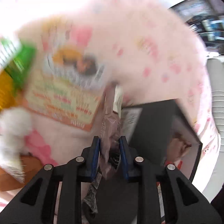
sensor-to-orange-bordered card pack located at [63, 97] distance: 5.2 inches.
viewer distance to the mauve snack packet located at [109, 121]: 4.6 inches.
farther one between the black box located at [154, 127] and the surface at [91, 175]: The black box located at [154, 127].
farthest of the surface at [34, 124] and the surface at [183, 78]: The surface at [183, 78].
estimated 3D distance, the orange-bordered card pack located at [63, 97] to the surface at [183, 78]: 16.9 inches.
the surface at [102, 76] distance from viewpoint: 6.4 inches.
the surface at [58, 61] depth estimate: 5.0 inches.
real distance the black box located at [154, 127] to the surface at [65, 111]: 4.4 inches.
